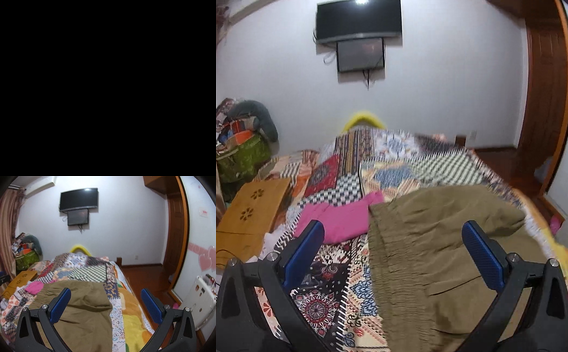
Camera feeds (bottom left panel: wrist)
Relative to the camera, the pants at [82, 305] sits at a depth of 31.4cm.
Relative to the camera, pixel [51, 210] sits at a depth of 114.7cm.
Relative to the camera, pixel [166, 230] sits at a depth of 158.7cm.
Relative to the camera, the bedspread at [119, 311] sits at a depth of 32.0cm.
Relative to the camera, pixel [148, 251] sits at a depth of 180.7cm.
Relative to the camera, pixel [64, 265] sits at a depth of 71.1cm.
